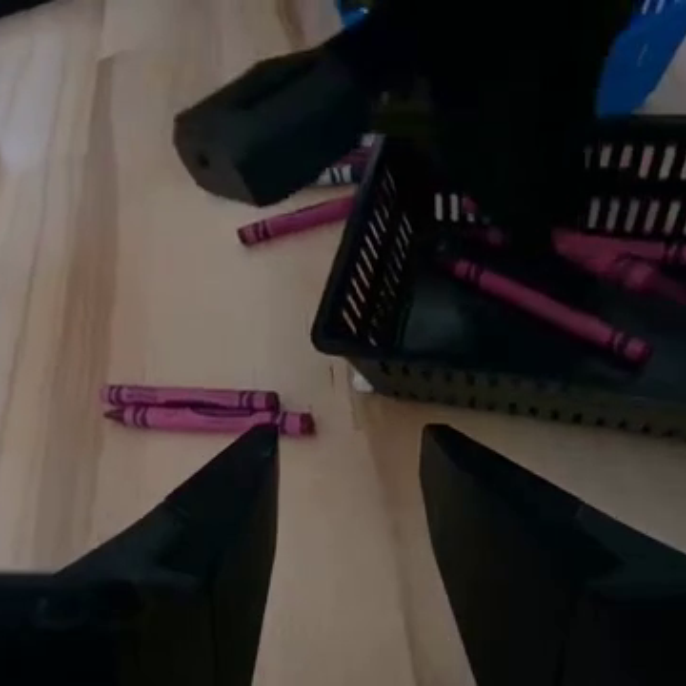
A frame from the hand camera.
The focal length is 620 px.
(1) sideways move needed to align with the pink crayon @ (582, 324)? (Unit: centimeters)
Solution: My estimate is 9.6 cm to the right.
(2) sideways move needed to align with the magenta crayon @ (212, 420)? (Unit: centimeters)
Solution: My estimate is 4.6 cm to the left.
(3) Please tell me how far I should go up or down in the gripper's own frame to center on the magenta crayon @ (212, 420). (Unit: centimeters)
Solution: It's 5.8 cm down.
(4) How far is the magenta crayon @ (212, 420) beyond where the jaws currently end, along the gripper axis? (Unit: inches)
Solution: About 5.1 in, forward only.
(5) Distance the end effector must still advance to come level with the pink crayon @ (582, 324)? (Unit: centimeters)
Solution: The pink crayon @ (582, 324): 12.5 cm.
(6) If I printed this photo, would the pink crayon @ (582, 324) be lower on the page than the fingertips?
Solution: No.
